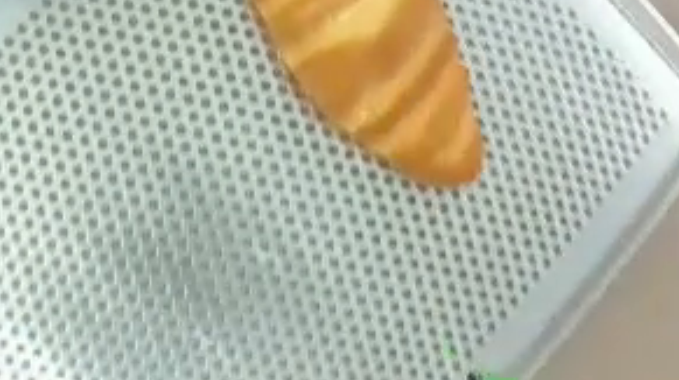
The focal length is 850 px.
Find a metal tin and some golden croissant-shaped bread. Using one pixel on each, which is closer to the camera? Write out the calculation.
Metal tin: pixel (222, 322), depth: about 37.5 cm
Golden croissant-shaped bread: pixel (355, 24), depth: about 33.1 cm
Comparison: 33.1 < 37.5
Closer to the camera: golden croissant-shaped bread
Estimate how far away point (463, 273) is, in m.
0.380
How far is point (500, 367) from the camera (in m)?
0.377
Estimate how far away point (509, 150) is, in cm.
38.2
